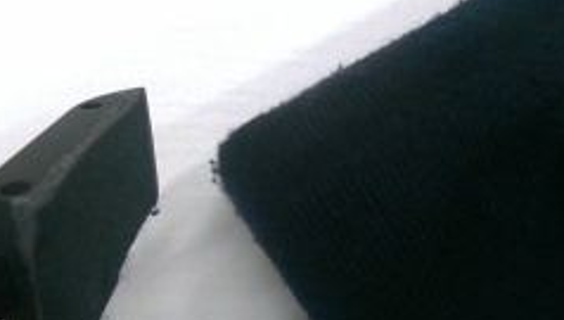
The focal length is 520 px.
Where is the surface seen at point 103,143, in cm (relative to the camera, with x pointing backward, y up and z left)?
(-8.4, 0.3, 2.8)

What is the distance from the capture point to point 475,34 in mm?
93

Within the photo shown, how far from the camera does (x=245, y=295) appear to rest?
0.12m

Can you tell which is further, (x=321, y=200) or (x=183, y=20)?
(x=183, y=20)

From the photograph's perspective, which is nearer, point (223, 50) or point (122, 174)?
point (122, 174)

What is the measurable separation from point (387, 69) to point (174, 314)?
70 millimetres

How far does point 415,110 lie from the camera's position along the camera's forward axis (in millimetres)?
89

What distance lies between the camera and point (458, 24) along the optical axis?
0.307 feet

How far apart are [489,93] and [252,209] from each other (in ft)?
0.16

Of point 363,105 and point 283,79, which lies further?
point 283,79

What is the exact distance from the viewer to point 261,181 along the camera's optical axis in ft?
0.29

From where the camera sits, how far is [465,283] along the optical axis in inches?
3.43

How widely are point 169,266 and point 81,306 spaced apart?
0.04 meters

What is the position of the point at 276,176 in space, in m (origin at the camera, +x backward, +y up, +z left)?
(-0.087, -0.003, 0.001)

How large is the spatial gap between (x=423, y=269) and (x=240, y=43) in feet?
0.25

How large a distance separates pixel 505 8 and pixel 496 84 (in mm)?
16

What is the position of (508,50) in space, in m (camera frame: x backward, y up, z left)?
(-0.092, 0.020, -0.042)

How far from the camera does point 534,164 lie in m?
0.09

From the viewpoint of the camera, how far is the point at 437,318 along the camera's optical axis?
3.39 inches

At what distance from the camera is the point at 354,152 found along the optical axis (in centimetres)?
8.7

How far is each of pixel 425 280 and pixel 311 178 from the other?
0.086ft
